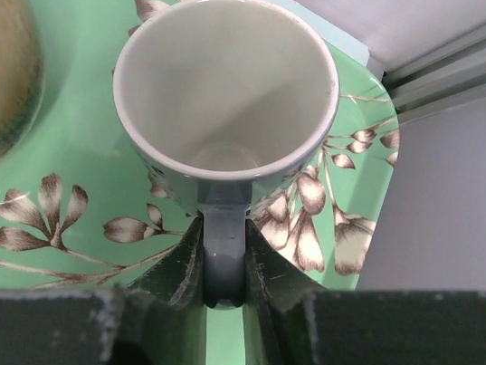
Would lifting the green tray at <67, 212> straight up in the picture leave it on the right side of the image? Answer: no
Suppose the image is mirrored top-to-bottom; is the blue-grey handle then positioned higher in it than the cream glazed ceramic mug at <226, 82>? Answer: yes
